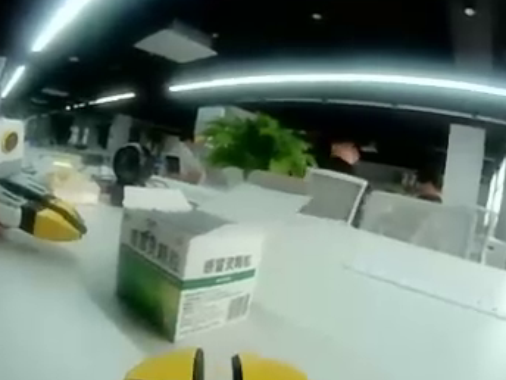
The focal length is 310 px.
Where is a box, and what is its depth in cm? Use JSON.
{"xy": [189, 265], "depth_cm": 18.1}
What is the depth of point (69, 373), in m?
0.128
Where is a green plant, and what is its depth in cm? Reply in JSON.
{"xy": [258, 142], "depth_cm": 89.9}
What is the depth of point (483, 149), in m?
3.488
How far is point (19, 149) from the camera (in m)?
0.296
